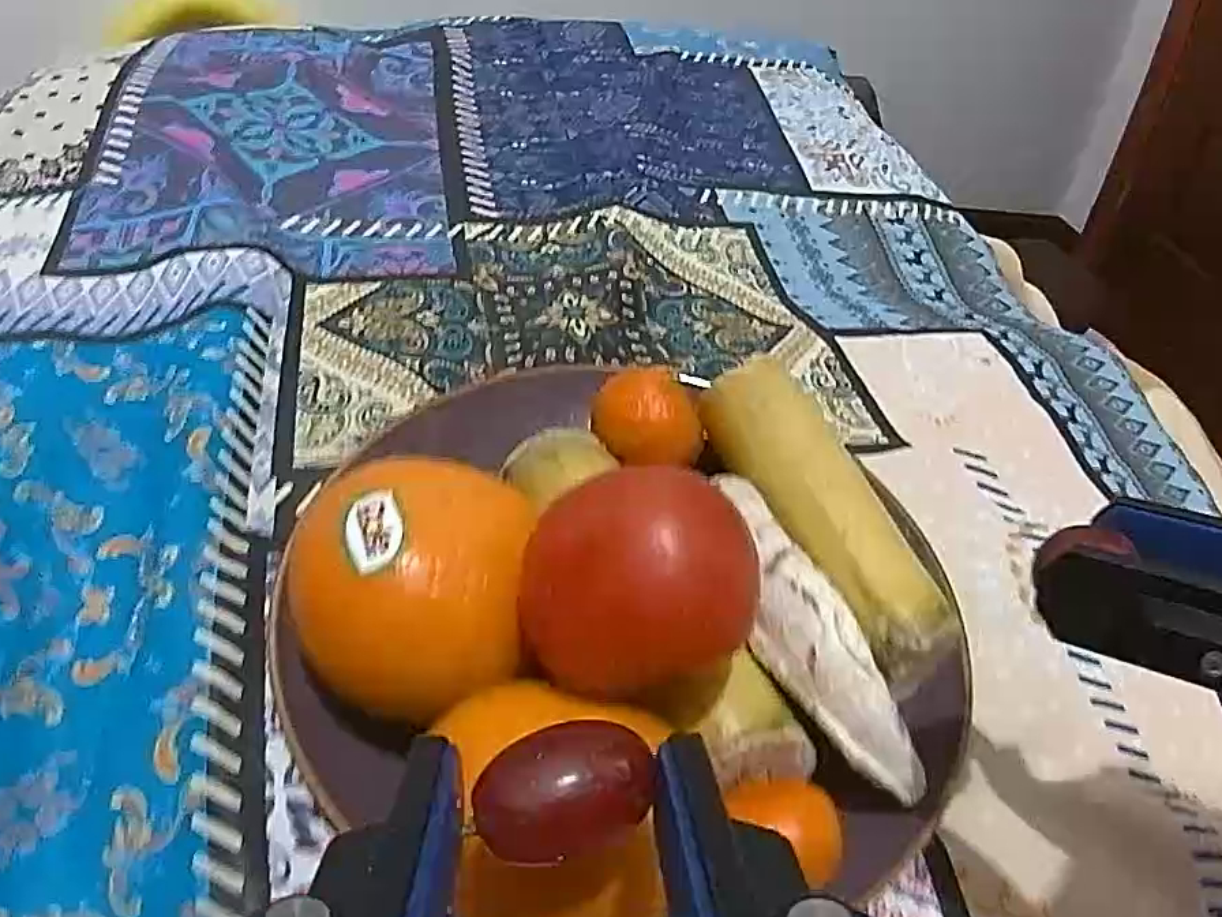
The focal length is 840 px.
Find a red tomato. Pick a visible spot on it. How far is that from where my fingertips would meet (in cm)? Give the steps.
Where the fingertips would meet: pixel (562, 765), depth ≈ 13.1 cm
Red tomato: pixel (640, 569), depth ≈ 15.7 cm
Forward = object depth − fingertip depth = 15.7 − 13.1 = 2.6 cm
Right of the fingertips ≈ 1.5 cm
Down from the fingertips ≈ -3.0 cm
Distance = √(forward² + right² + down²) = √(2.6² + 1.5² + (-3.0)²) = 4.2 cm
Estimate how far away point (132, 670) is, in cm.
20.1
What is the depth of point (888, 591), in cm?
20.4
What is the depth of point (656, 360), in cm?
34.2
